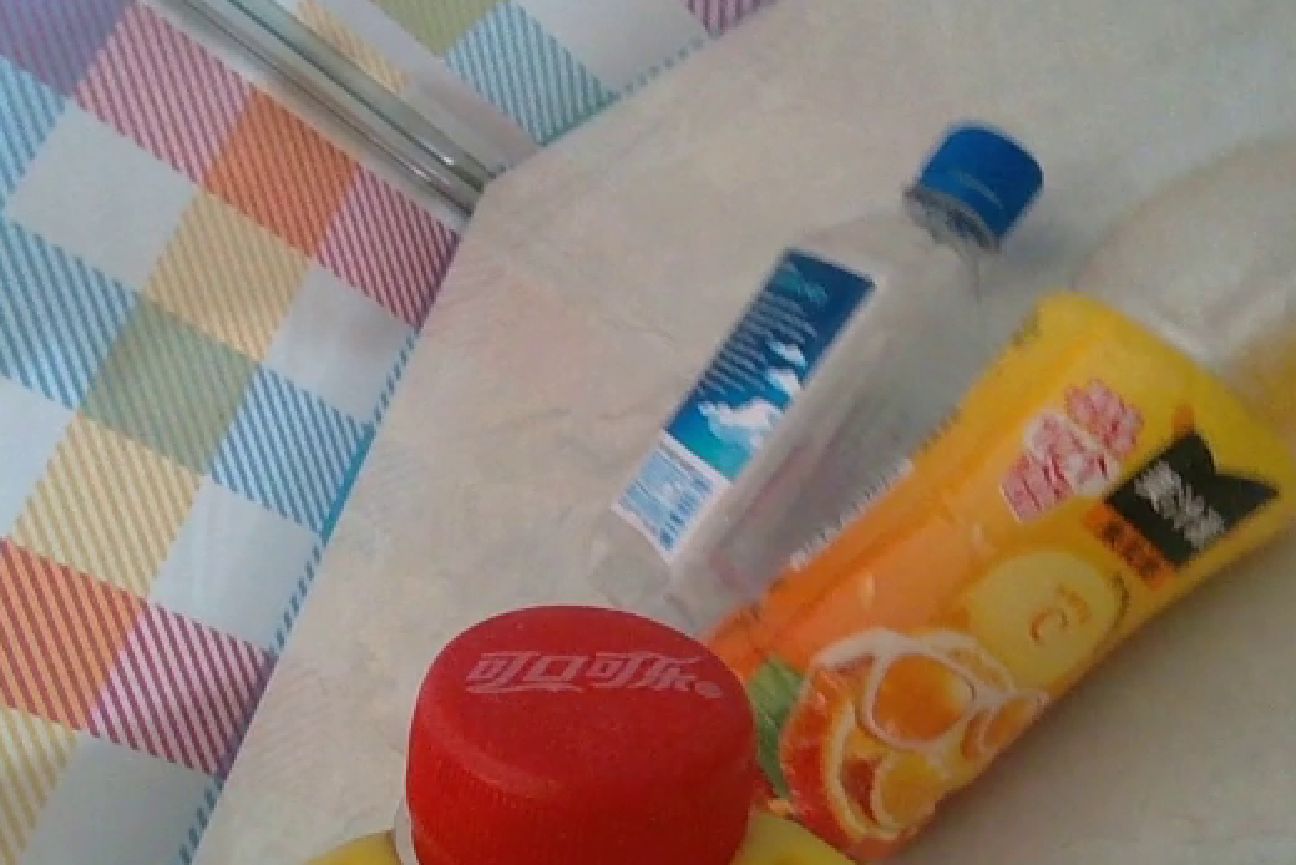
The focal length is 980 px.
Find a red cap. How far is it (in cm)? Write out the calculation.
Location: (579, 769)
Edges: (409, 763), (749, 799)
Span in pixels = √((749 − 409)² + (799 − 763)²) = 342 px
Actual span ≈ 2.8 cm
Depth = focal length × actual span ÷ span in pixels = 980 × 2.8 ÷ 342 = 8.0 cm
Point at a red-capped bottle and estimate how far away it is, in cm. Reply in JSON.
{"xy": [574, 818], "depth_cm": 7.2}
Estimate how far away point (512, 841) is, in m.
0.074
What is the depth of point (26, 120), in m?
0.590
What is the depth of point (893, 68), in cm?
37.6
